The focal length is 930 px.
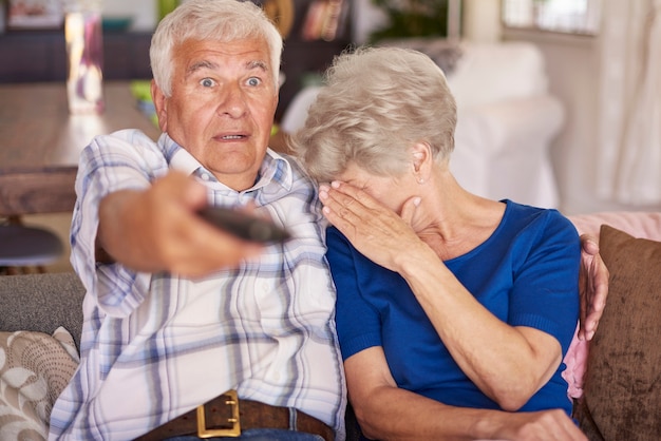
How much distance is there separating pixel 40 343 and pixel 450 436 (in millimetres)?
795

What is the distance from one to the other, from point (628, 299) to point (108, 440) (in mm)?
1022

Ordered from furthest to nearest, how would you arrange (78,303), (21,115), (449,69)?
1. (449,69)
2. (21,115)
3. (78,303)

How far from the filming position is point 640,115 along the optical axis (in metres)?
3.83

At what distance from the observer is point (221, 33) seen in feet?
5.46

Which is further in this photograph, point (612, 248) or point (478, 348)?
point (612, 248)

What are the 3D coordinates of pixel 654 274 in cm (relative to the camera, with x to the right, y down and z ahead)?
(64, 11, 183)

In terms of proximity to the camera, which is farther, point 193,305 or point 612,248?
point 612,248

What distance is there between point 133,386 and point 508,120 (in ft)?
9.57

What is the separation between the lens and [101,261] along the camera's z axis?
1541mm

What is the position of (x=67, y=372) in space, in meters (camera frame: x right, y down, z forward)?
(-0.50, 0.29, 1.77)

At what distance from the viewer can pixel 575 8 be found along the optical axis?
16.0 ft

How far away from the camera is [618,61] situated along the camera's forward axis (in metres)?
4.02

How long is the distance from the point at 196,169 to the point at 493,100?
310cm

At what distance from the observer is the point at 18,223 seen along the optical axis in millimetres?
3844

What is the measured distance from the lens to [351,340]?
1673mm

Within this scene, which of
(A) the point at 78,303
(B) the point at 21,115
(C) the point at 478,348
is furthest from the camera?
(B) the point at 21,115

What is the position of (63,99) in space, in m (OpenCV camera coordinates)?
(-1.13, -0.51, 3.95)

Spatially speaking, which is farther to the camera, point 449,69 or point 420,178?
point 449,69

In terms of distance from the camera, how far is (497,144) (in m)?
4.10

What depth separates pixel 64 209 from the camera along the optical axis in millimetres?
2518

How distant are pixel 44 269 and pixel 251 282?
2625 millimetres

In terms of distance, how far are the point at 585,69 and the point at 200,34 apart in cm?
343
